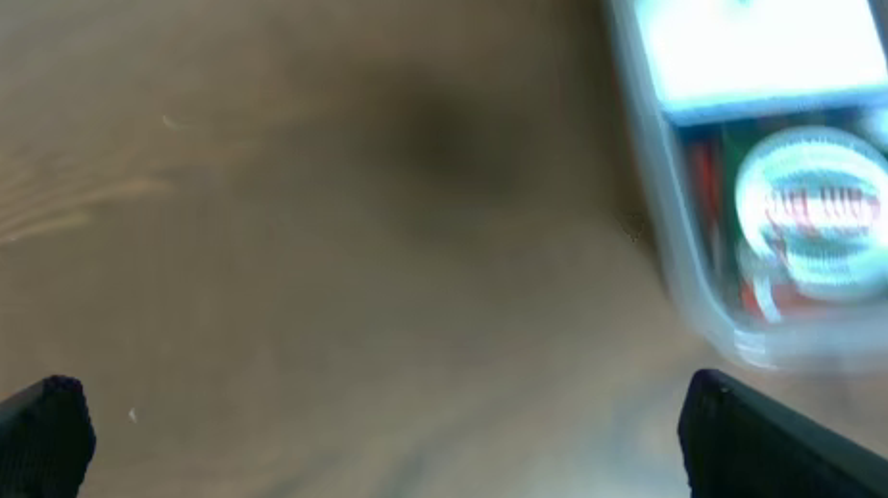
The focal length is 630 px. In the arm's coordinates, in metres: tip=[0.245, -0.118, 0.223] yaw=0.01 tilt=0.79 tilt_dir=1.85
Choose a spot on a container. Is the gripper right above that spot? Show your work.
Container: at (785, 125)
Spot straight below the gripper: (486, 388)
Offset right in the image ≈ 0.136 m
Offset up in the image ≈ 0.109 m
Image right, in the arm's axes = (cos(yaw), sin(yaw)) = (cos(0.01), sin(0.01)) = (1.000, 0.010)
Image up, in the arm's axes = (-sin(yaw), cos(yaw)) = (-0.010, 1.000)
Move = offset right × image right + offset up × image up = 0.136 × (1.000, 0.010) + 0.109 × (-0.010, 1.000) = (0.135, 0.110) m
New position = tip + move = (0.245, -0.118) + (0.135, 0.110) = (0.380, -0.008) m
Length of the move = √(0.135² + 0.110²) = 0.174 m
Lined up (within 0.02 m)? 0.174 ≥ 0.02, so no
